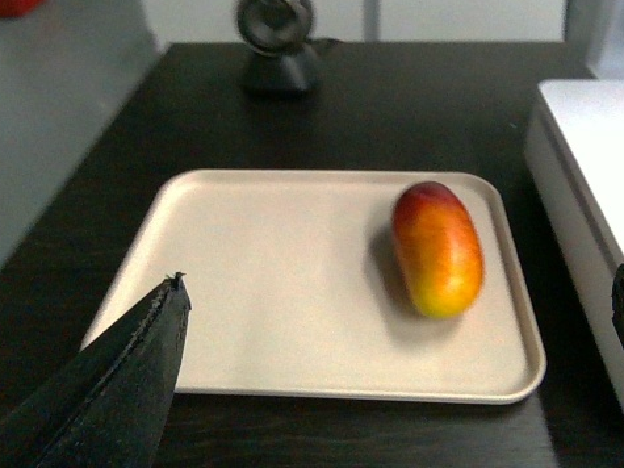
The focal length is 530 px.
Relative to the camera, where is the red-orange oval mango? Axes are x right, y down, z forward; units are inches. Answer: (2.3, 2.2, 14.1)
